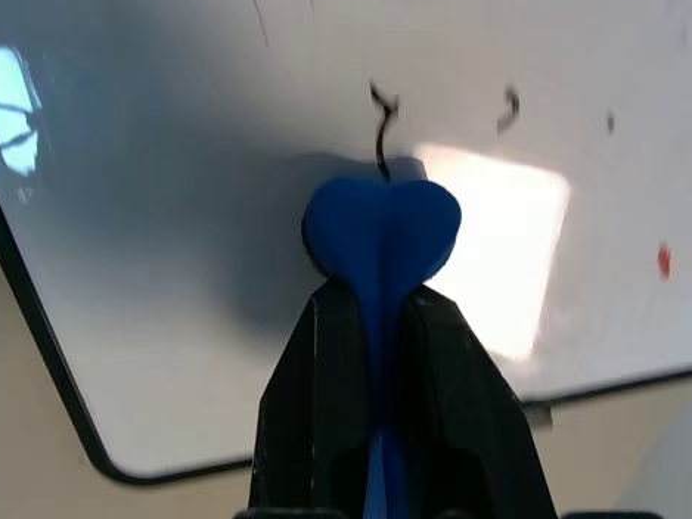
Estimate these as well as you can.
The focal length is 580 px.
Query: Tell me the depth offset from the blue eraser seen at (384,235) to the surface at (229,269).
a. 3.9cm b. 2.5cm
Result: b
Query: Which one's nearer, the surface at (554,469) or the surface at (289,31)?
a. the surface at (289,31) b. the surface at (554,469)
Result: a
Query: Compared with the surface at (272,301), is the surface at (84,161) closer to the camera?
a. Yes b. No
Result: a
